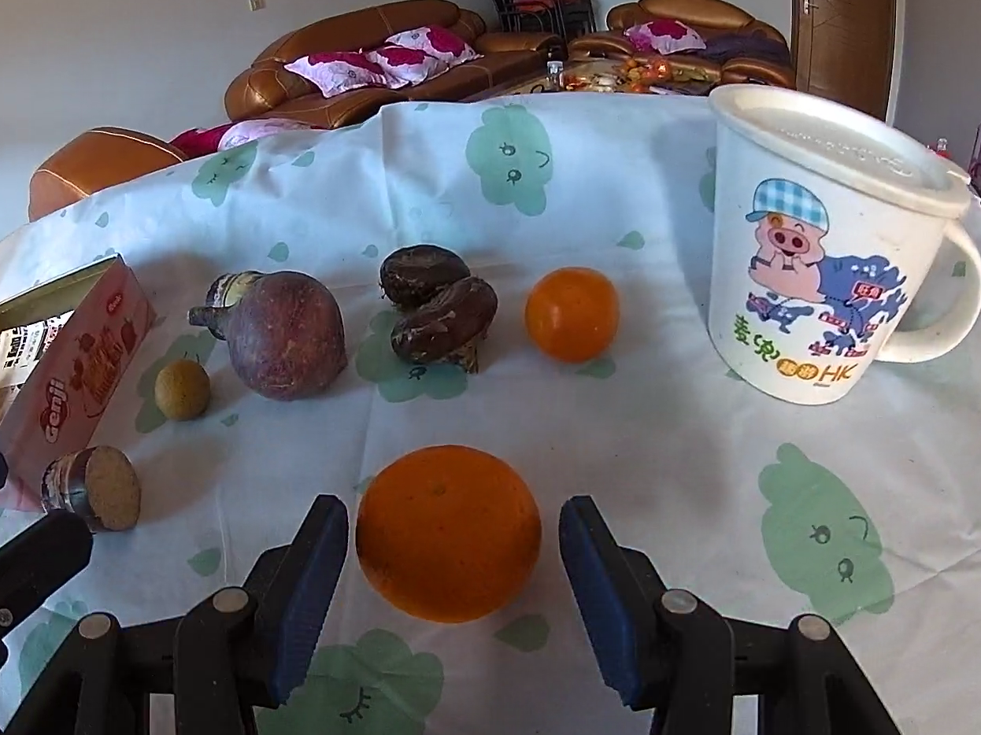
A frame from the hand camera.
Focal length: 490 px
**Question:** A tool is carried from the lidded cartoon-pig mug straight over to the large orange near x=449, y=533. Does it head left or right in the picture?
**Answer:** left

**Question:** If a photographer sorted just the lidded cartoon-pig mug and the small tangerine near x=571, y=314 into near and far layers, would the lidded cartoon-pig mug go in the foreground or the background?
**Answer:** the foreground

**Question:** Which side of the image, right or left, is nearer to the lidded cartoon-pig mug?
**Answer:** right

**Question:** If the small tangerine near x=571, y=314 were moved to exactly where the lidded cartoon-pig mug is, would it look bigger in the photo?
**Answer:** yes

